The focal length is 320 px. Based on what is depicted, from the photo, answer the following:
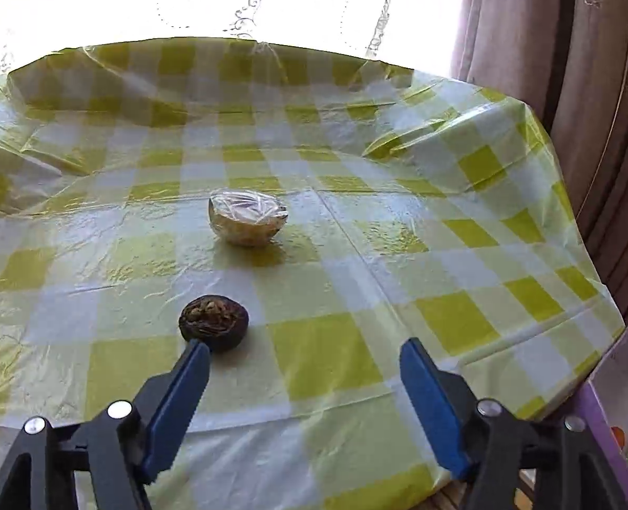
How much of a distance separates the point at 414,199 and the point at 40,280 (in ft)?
1.339

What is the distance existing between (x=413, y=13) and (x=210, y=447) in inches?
31.14

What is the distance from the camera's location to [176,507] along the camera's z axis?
10.1 cm

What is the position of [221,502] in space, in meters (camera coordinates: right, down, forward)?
(-0.041, 0.110, 0.108)

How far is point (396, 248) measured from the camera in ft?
0.957

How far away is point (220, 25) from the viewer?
0.459 meters

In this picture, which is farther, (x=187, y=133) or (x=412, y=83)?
(x=412, y=83)

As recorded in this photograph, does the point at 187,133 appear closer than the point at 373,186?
No

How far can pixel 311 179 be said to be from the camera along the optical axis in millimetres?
393

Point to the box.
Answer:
(623,390)

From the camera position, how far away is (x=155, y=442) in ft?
0.197

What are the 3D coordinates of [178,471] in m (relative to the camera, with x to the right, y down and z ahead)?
(-0.062, 0.100, 0.115)

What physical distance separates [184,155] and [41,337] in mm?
323

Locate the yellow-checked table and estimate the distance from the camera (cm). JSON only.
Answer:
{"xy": [454, 316], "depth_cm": 22.9}

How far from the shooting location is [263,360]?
178mm

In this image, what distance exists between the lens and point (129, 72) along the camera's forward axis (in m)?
0.413

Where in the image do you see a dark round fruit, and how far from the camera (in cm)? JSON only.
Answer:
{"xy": [214, 322], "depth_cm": 17.0}

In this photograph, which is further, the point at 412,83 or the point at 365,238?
the point at 412,83

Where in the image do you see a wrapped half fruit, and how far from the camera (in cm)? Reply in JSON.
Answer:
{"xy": [248, 220], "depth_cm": 23.6}

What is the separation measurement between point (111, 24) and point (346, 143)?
19.17 inches

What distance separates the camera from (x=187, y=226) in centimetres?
27.3
